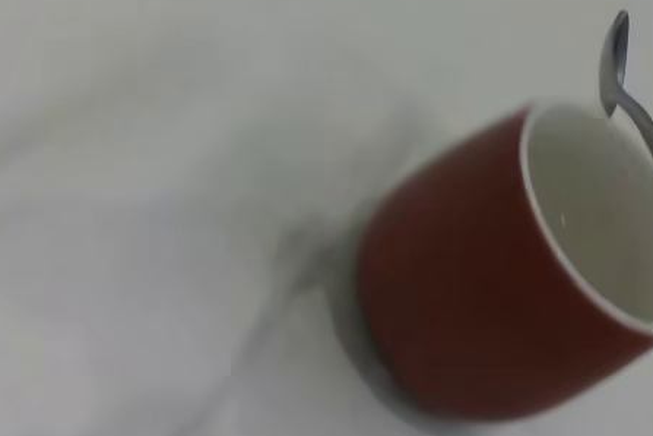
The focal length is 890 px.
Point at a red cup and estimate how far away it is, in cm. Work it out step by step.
Pixel: (490, 284)
Opposite edges: (451, 148), (588, 387)
Size in the image = sqrt((588 - 451)^2 + (387 - 148)^2) = 275 px
True size ≈ 8.5 cm
Distance from the camera = focal length * true size / size in the image = 890 * 8.5 / 275 = 27.5 cm
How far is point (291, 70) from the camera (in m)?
0.342
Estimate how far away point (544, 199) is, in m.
0.306
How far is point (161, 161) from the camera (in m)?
0.287
